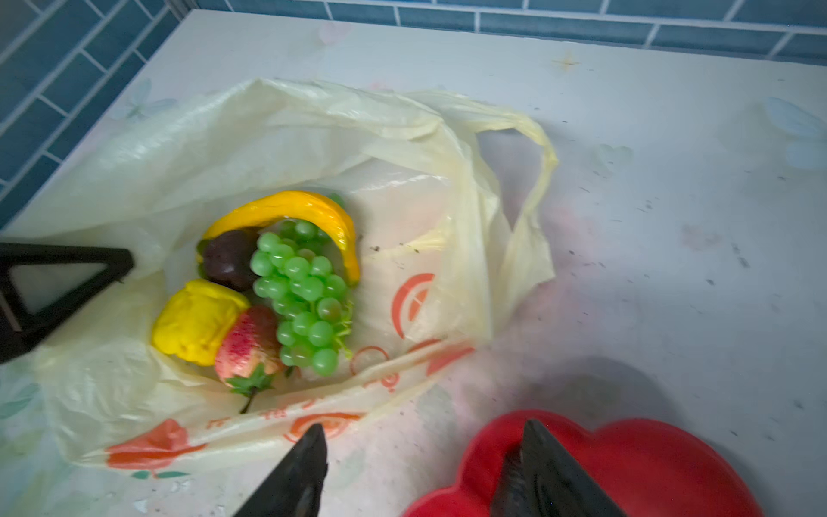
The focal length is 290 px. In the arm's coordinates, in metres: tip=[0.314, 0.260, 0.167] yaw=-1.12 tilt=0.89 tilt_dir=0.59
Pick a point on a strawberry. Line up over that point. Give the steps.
Strawberry: at (248, 339)
Spot straight below the gripper: (450, 416)
Gap right in the picture: about -0.156 m
Gap up in the picture: about 0.050 m
Picture right, in the arm's axes = (cos(yaw), sin(yaw)) = (cos(-1.12), sin(-1.12)) = (0.436, -0.900)
Picture up, in the arm's axes = (-sin(yaw), cos(yaw)) = (0.900, 0.436)
Move = gap right * picture right + gap up * picture up = -0.156 * (0.436, -0.900) + 0.050 * (0.900, 0.436) = (-0.023, 0.162) m
Target = tip + move = (0.314, 0.260) + (-0.023, 0.162) = (0.291, 0.422) m
Length of the move = sqrt((-0.023)^2 + 0.162^2) = 0.164 m
Lined up already (within 0.02 m)? 0.164 >= 0.02, so no
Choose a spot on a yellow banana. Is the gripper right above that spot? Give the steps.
Yellow banana: at (309, 206)
Spot straight below the gripper: (450, 416)
Gap right in the picture: about -0.122 m
Gap up in the picture: about 0.165 m
Picture right, in the arm's axes = (cos(yaw), sin(yaw)) = (cos(-1.12), sin(-1.12)) = (0.436, -0.900)
Picture up, in the arm's axes = (-sin(yaw), cos(yaw)) = (0.900, 0.436)
Move = gap right * picture right + gap up * picture up = -0.122 * (0.436, -0.900) + 0.165 * (0.900, 0.436) = (0.095, 0.182) m
Target = tip + move = (0.314, 0.260) + (0.095, 0.182) = (0.409, 0.442) m
Length of the move = sqrt(0.095^2 + 0.182^2) = 0.205 m
Lined up (within 0.02 m)? 0.205 >= 0.02, so no
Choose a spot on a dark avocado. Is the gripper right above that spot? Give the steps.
Dark avocado: at (228, 260)
Spot straight below the gripper: (450, 416)
Gap right in the picture: about -0.197 m
Gap up in the picture: about 0.120 m
Picture right, in the arm's axes = (cos(yaw), sin(yaw)) = (cos(-1.12), sin(-1.12)) = (0.436, -0.900)
Picture up, in the arm's axes = (-sin(yaw), cos(yaw)) = (0.900, 0.436)
Move = gap right * picture right + gap up * picture up = -0.197 * (0.436, -0.900) + 0.120 * (0.900, 0.436) = (0.022, 0.230) m
Target = tip + move = (0.314, 0.260) + (0.022, 0.230) = (0.336, 0.490) m
Length of the move = sqrt(0.022^2 + 0.230^2) = 0.231 m
Lined up (within 0.02 m)? 0.231 >= 0.02, so no
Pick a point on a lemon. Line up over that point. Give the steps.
Lemon: at (197, 320)
Spot straight below the gripper: (450, 416)
Gap right in the picture: about -0.203 m
Gap up in the picture: about 0.065 m
Picture right, in the arm's axes = (cos(yaw), sin(yaw)) = (cos(-1.12), sin(-1.12)) = (0.436, -0.900)
Picture up, in the arm's axes = (-sin(yaw), cos(yaw)) = (0.900, 0.436)
Move = gap right * picture right + gap up * picture up = -0.203 * (0.436, -0.900) + 0.065 * (0.900, 0.436) = (-0.030, 0.211) m
Target = tip + move = (0.314, 0.260) + (-0.030, 0.211) = (0.284, 0.471) m
Length of the move = sqrt((-0.030)^2 + 0.211^2) = 0.213 m
Lined up already (within 0.02 m)? 0.213 >= 0.02, so no
